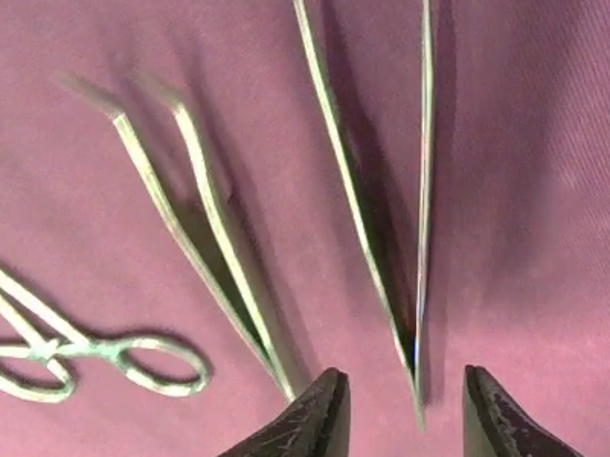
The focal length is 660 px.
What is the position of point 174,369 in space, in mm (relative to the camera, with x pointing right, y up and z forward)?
(-35, -39, 187)

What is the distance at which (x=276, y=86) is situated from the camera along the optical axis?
10.7 cm

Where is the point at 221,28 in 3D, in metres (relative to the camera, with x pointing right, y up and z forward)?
(-0.011, 0.029, 0.101)

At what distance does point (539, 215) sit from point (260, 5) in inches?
2.37

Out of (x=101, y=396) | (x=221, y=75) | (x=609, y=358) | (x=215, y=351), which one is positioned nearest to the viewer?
(x=221, y=75)

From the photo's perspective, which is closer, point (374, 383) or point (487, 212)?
point (487, 212)

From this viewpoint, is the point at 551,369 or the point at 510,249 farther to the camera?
the point at 551,369

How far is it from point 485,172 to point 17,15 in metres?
0.07

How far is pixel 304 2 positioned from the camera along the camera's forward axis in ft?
0.31

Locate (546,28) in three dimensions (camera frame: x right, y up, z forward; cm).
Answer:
(3.4, 2.8, 9.0)

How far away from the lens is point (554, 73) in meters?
0.10

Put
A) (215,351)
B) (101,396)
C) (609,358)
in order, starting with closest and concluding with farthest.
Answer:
(609,358)
(215,351)
(101,396)

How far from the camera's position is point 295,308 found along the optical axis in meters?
0.15

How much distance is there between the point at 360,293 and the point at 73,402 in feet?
0.38

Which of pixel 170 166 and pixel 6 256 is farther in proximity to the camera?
pixel 6 256

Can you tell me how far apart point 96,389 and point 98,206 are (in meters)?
0.09

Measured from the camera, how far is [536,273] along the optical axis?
13.0cm

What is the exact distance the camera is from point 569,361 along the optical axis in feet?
0.50

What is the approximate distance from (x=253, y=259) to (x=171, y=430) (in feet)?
0.34

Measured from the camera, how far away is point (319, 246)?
0.14 m

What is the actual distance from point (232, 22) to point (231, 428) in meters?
0.15

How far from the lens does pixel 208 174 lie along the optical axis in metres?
0.12

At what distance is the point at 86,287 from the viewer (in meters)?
0.16
